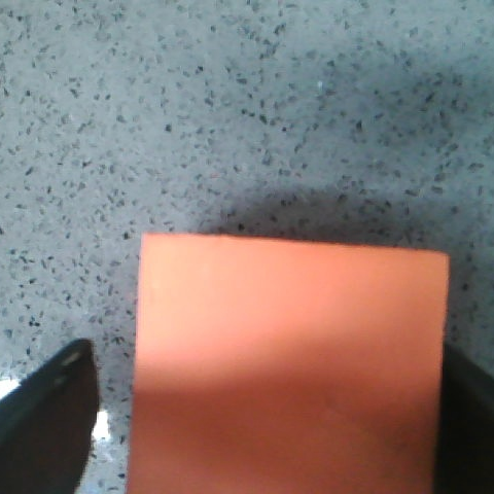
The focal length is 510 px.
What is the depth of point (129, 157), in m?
0.158
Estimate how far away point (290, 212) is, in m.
0.159
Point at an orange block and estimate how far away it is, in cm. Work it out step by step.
Location: (288, 369)
Opposite edges: (136, 362), (440, 379)
Size in pixels = sqrt((440 - 136)^2 + (379 - 362)^2) = 304 px
Actual size ≈ 5.7 cm
Depth = focal length * actual size / size in pixels = 510 * 5.7 / 304 = 9.6 cm
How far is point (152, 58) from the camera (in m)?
0.161
